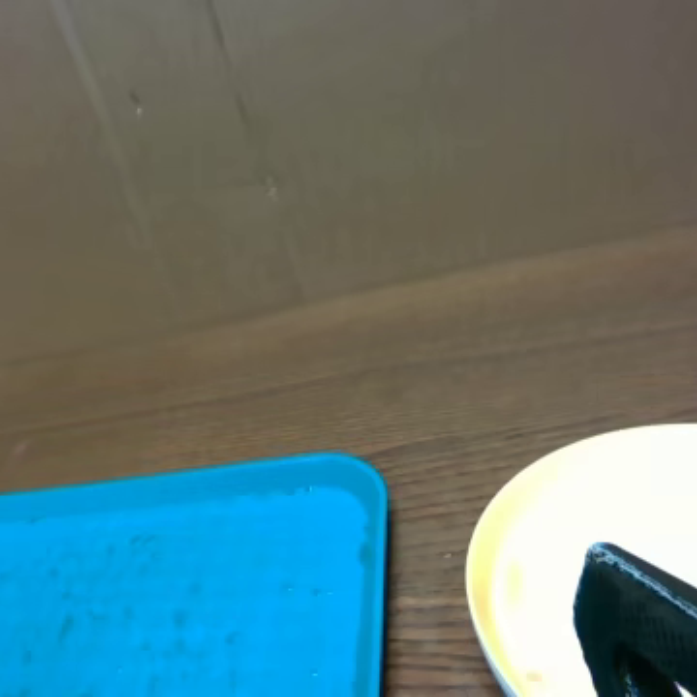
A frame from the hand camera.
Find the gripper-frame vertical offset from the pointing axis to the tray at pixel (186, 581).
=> It's 19.5 centimeters down in the gripper's frame.
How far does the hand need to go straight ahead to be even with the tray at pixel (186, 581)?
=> 19.3 centimeters along the approach axis.
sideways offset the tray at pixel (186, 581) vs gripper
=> 5.0 centimeters left, approximately.
